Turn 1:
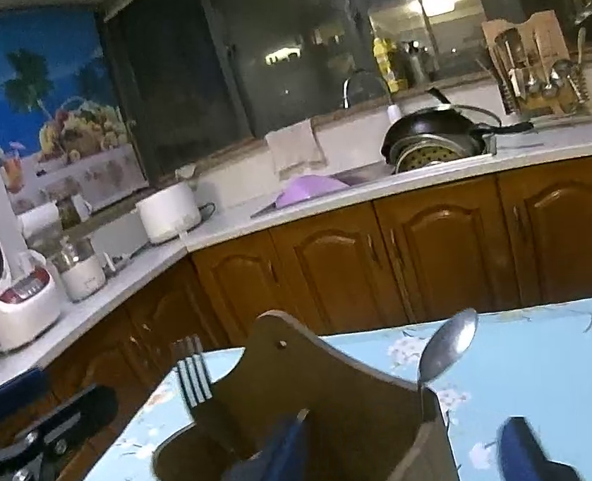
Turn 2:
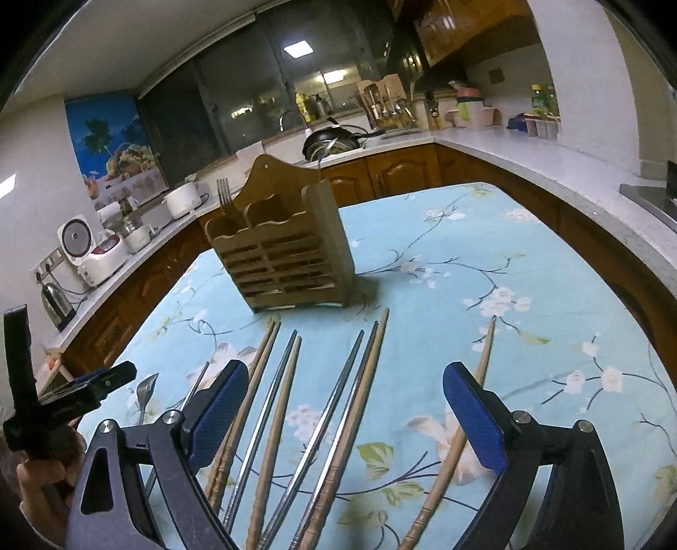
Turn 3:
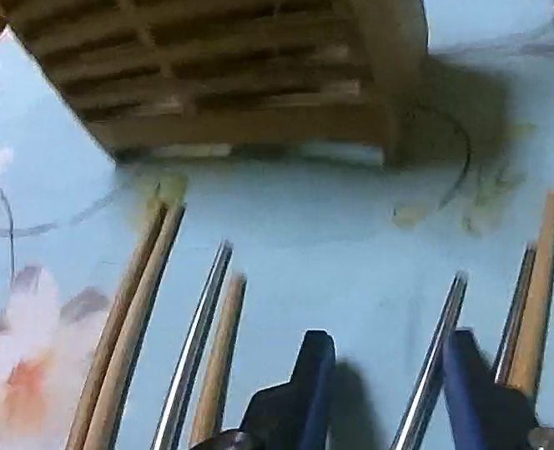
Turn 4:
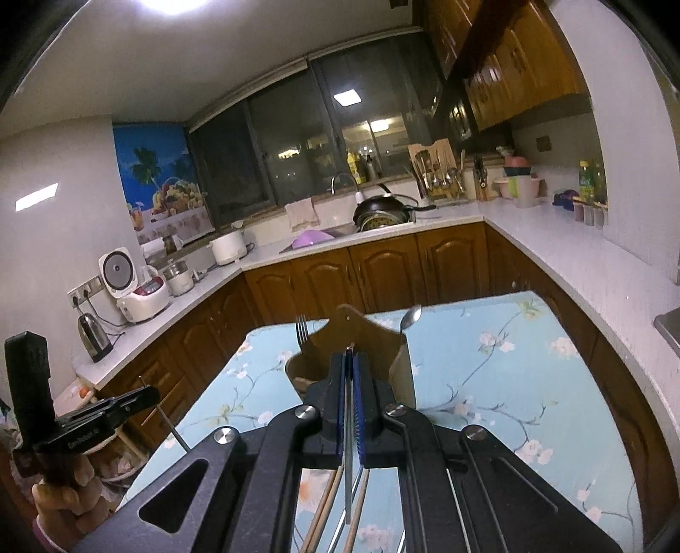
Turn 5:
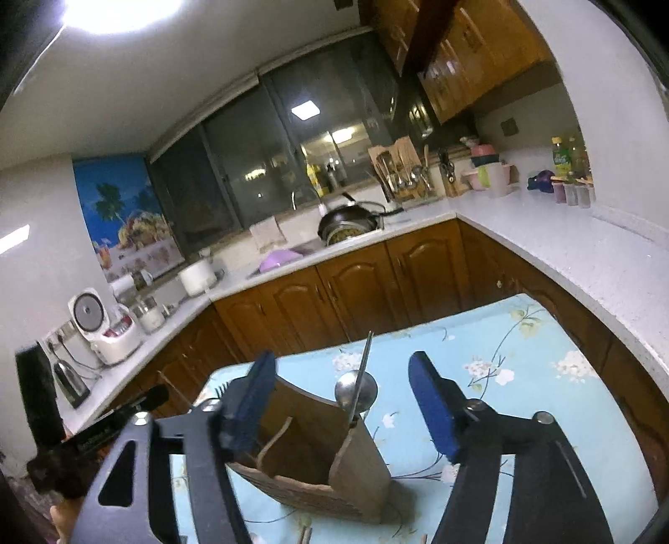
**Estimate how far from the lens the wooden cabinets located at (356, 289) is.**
Approximately 4.1 feet.

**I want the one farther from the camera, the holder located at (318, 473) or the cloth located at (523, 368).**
The cloth.

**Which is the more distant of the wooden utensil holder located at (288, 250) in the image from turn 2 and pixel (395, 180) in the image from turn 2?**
Pixel (395, 180) in the image from turn 2.

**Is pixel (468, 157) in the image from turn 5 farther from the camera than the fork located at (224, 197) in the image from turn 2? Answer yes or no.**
Yes.

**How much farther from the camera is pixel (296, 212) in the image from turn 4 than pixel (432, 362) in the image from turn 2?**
5.4 feet.

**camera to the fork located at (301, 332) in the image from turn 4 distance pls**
Approximately 1.2 feet.

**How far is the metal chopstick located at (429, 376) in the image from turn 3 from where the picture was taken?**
Approximately 0.4 feet.

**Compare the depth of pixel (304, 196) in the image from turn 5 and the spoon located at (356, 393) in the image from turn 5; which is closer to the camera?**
The spoon located at (356, 393) in the image from turn 5.

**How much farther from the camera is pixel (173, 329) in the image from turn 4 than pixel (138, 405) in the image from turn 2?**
2.5 feet.

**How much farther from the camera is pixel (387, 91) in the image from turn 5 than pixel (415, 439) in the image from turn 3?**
4.2 feet.

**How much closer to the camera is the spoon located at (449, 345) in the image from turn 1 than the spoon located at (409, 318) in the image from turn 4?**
0.5 feet.

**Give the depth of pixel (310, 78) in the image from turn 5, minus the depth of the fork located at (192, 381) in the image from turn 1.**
3.9 feet.

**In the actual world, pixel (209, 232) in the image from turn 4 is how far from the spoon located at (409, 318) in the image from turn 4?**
Approximately 7.6 feet.

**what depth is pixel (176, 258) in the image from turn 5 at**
Approximately 6.5 feet.

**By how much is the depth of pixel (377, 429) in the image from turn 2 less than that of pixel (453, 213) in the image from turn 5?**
2.8 feet.

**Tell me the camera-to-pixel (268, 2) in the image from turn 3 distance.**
Approximately 0.4 feet.

